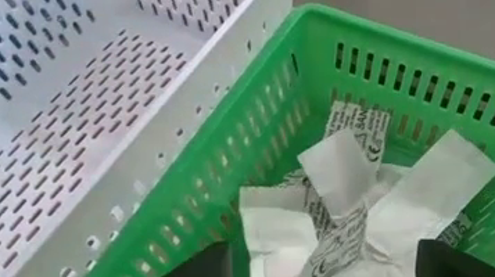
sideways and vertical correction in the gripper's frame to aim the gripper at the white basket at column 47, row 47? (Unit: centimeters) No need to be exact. 14 left, 4 up
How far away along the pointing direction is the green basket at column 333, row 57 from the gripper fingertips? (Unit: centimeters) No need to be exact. 11
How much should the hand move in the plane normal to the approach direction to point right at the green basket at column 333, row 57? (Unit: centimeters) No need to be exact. 1 right, 4 up
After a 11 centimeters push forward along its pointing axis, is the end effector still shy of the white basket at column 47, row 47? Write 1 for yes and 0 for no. 1
